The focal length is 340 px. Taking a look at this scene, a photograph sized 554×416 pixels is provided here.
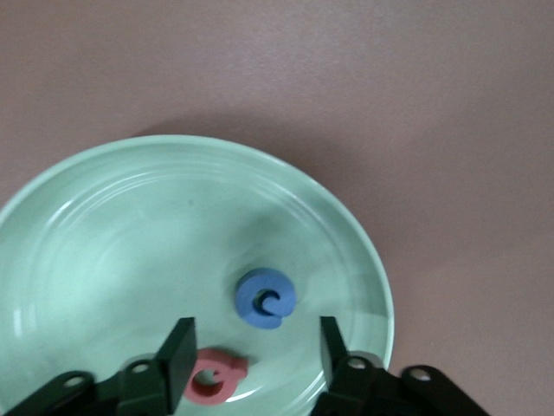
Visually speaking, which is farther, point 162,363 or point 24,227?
point 24,227

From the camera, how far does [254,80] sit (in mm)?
152

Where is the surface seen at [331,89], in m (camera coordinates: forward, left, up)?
(0.155, -0.024, 0.055)

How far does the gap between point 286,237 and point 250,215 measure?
0.84 inches

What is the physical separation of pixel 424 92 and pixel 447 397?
0.417 feet

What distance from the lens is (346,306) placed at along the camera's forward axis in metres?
0.175

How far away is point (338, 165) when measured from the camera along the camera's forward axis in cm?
16.4

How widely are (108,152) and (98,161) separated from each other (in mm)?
11

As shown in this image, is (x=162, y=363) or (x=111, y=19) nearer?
(x=162, y=363)

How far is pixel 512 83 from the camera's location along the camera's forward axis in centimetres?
15.7

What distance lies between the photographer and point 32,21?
141 mm

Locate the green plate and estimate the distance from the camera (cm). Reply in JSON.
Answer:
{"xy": [104, 260], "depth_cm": 16.8}

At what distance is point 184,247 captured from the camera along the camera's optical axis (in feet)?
0.554

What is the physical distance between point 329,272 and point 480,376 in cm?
12.5

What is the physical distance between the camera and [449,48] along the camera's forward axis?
0.498 ft

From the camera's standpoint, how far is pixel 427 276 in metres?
0.184

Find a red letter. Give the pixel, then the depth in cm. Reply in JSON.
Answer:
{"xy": [215, 379], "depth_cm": 18.5}

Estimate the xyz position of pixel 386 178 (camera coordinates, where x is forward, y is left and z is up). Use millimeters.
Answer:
(167, -54, 15)

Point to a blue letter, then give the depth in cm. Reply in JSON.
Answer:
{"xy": [267, 299], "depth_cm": 17.3}

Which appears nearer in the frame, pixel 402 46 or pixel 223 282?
pixel 402 46
